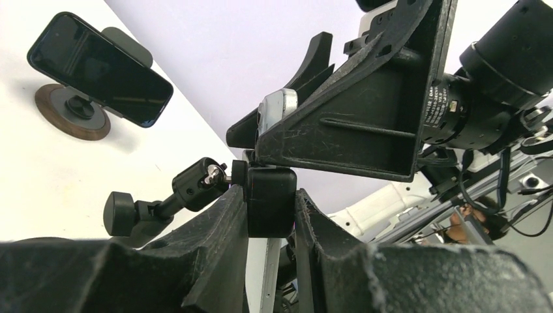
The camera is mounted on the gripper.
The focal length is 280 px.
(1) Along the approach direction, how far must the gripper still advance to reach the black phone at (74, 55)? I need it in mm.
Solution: 211 millimetres
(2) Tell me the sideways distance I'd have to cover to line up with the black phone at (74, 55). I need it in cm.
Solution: 23.4 centimetres to the left
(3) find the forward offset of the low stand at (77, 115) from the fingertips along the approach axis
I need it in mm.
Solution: 199 millimetres
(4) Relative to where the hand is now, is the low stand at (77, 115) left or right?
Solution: Left
